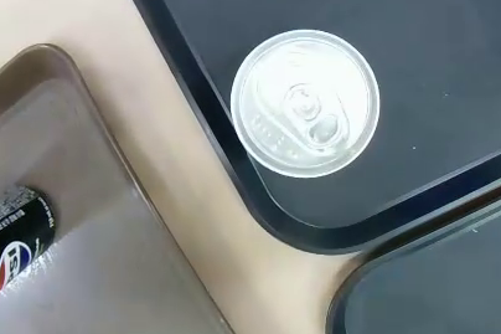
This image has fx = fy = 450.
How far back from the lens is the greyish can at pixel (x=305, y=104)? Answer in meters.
0.148 meters

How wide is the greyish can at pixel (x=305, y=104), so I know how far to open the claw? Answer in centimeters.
5.0 centimeters

